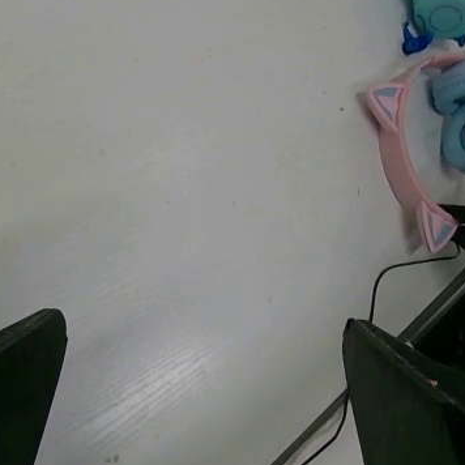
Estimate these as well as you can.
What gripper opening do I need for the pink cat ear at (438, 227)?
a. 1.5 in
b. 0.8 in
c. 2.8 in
a. 1.5 in
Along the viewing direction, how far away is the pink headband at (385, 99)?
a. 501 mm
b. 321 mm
a. 501 mm
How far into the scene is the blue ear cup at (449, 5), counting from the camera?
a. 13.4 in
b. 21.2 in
b. 21.2 in
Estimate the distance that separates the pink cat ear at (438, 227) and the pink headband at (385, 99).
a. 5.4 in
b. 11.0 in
a. 5.4 in
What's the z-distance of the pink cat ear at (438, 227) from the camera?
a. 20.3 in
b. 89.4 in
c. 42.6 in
a. 20.3 in
